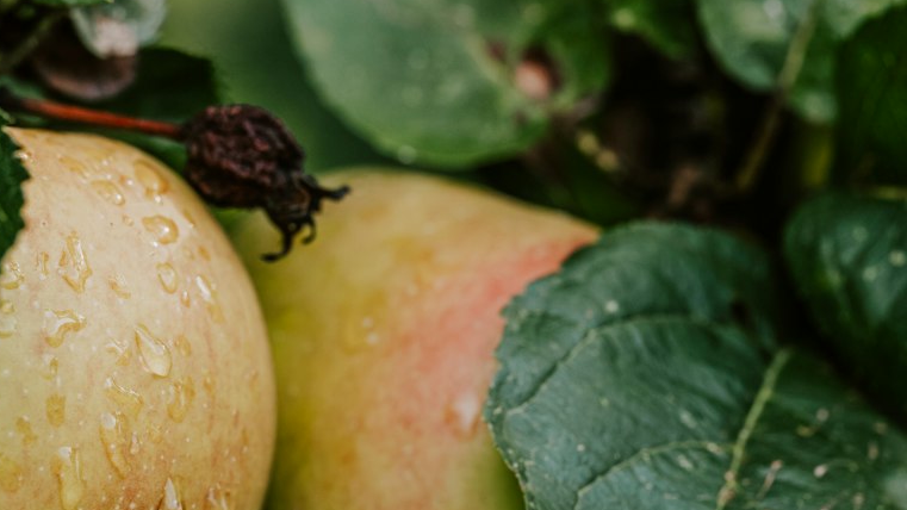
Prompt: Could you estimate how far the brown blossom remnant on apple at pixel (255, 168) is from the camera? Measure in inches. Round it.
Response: 11 inches

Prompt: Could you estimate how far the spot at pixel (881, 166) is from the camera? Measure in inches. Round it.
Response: 12 inches

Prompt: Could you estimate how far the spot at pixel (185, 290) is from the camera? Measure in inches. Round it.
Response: 10 inches

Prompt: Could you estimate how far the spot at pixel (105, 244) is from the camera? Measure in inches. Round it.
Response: 10 inches

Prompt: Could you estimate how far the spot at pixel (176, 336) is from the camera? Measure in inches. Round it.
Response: 10 inches

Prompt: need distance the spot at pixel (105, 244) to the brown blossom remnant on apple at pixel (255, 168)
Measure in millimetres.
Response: 29 millimetres

